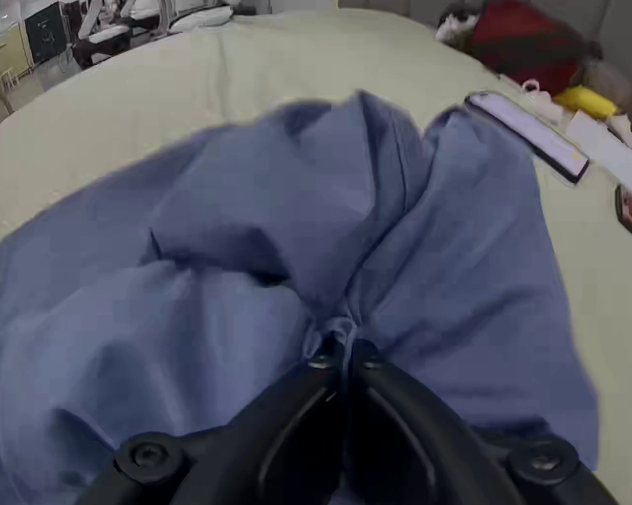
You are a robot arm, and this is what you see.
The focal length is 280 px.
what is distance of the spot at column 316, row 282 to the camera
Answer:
14.5cm
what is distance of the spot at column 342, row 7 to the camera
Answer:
68.3cm
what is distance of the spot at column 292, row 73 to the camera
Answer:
27.6cm
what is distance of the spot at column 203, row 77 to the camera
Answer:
28.0cm
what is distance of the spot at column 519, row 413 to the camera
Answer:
10.0cm
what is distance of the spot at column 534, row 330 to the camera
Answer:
12.3cm
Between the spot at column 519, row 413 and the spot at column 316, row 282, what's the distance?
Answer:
12.9cm
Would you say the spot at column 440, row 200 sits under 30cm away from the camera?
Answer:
yes
